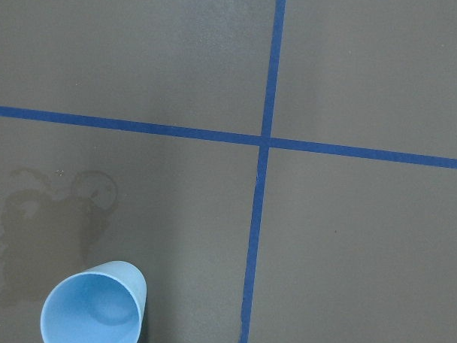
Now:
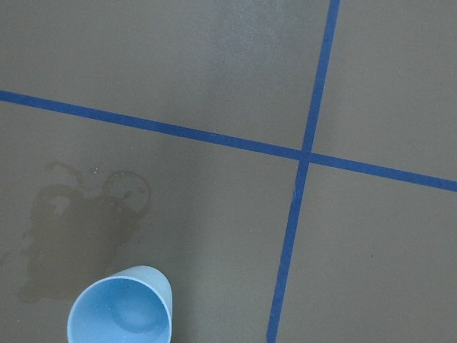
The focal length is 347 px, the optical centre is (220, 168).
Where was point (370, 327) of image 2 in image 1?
[339, 299]
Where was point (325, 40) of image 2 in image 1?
[276, 27]
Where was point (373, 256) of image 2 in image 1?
[337, 231]
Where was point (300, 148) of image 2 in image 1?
[259, 134]
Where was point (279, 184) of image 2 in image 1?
[242, 171]
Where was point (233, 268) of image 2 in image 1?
[204, 255]
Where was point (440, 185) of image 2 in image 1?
[396, 158]
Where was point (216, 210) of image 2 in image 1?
[183, 201]
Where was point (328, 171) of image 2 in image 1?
[288, 154]
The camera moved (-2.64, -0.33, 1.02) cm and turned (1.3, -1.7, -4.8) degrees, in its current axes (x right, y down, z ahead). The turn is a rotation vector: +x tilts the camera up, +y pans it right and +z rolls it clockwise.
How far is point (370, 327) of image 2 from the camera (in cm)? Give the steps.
In image 1: (339, 299)
Lens distortion: small
With the camera's turn undone = (339, 299) rotated by (-1.3, 1.7, 4.8) degrees = (340, 320)
Parallax in x = 340 - 370 = -30 px
Pixels from centre = 340 - 220 = 120 px
Depth = (focal length · move right - pixels from centre · move ahead) / parallax = (347 · (-2.64) - 120 · 1.02) / (-30) = (-916.08 - 122.4) / (-30) = -1038.48 / (-30) = 34.6 cm
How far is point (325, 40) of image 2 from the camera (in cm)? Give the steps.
In image 1: (276, 27)
Lens distortion: small
With the camera's turn undone = (276, 27) rotated by (-1.3, 1.7, 4.8) degrees = (297, 41)
Parallax in x = 297 - 325 = -28 px
Pixels from centre = 297 - 220 = 77 px
Depth = (focal length · move right - pixels from centre · move ahead) / parallax = (347 · (-2.64) - 77 · 1.02) / (-28) = (-916.08 - 78.54) / (-28) = -994.62 / (-28) = 35.5 cm
